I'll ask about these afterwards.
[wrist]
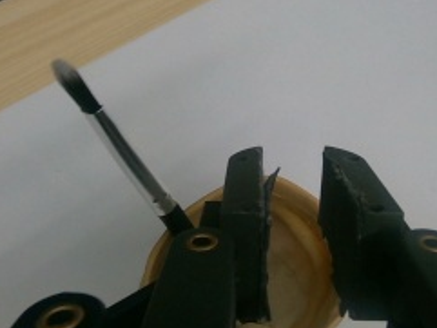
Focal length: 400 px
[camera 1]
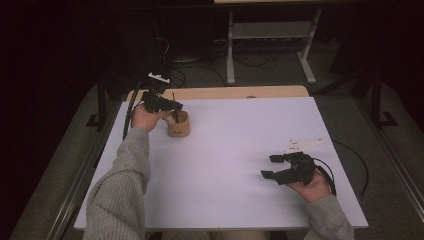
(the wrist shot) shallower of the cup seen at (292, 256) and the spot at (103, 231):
the cup seen at (292, 256)
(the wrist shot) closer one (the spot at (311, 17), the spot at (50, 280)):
the spot at (50, 280)
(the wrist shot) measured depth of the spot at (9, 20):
290 mm
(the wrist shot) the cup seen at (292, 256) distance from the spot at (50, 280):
123 mm
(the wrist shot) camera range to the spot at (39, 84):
271 mm
